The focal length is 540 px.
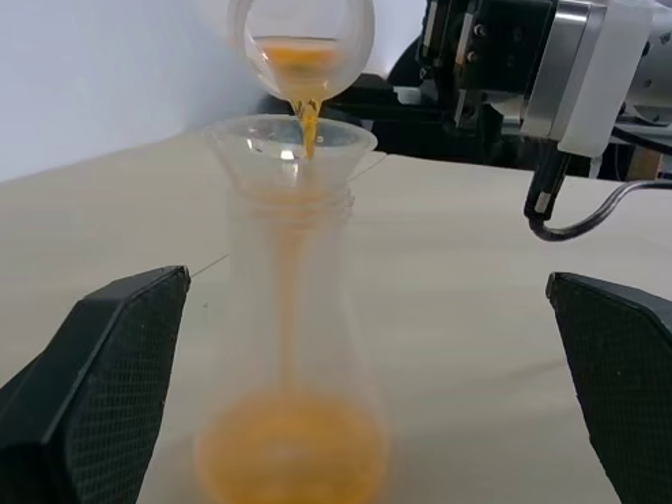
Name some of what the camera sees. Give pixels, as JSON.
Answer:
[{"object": "orange liquid", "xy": [291, 477]}, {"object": "bottle", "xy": [291, 373]}, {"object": "funnel", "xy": [291, 145]}]

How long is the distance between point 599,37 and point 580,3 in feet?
0.05

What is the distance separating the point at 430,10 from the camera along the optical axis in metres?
0.22

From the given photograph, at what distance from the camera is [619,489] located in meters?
0.08

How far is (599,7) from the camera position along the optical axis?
18.6 centimetres

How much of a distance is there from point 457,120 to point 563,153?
4.4 centimetres

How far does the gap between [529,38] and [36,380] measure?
18.8 centimetres

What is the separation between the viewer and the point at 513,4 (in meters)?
0.19

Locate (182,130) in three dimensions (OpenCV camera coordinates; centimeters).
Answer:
(-24.2, -19.3, 84.4)

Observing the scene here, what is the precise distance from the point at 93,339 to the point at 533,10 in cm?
18.3

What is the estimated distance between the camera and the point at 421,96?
241 millimetres

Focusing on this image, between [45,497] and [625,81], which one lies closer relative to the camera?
[45,497]

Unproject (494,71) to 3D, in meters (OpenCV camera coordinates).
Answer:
(0.058, -0.066, 0.195)

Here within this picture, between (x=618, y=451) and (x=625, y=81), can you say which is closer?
(x=618, y=451)

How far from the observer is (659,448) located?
69 mm

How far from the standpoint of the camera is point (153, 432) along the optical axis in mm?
82

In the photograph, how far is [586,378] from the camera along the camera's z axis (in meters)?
0.09

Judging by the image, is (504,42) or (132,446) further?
(504,42)
